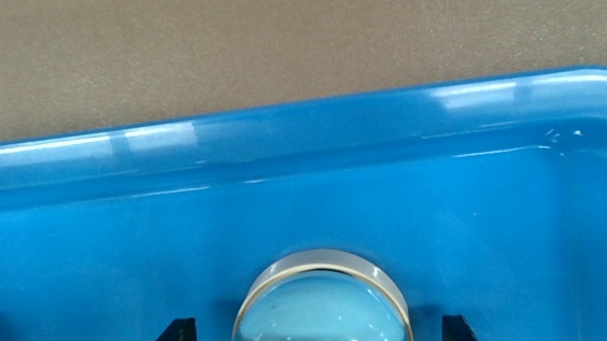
What left-right shift would put the TCP in line with the tray @ (x=520, y=202) (m)? Number only. Positive means left.
Answer:
-0.072
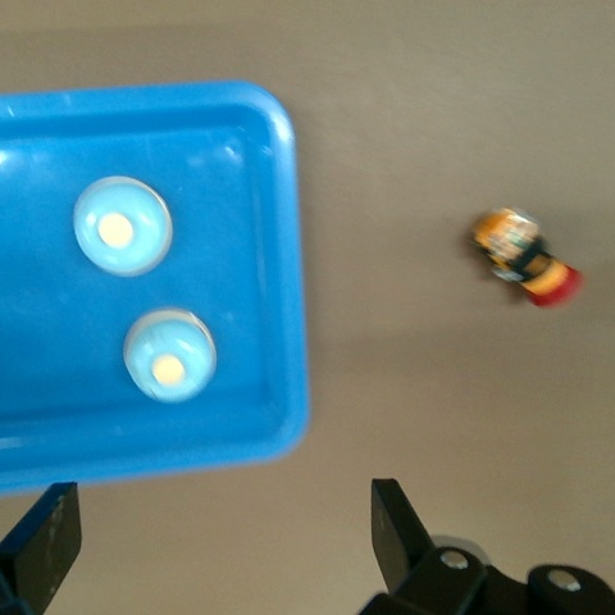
What left-right shift would put the TCP in line with the tray @ (x=0, y=282) (m)? Number only. Count left as positive.
Answer:
+0.169
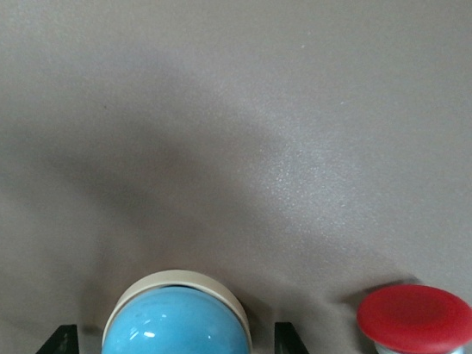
What left-right shift would put the TCP in line with the red push button @ (x=415, y=320) (m)? Number only. Count left as positive.
Answer:
-0.086
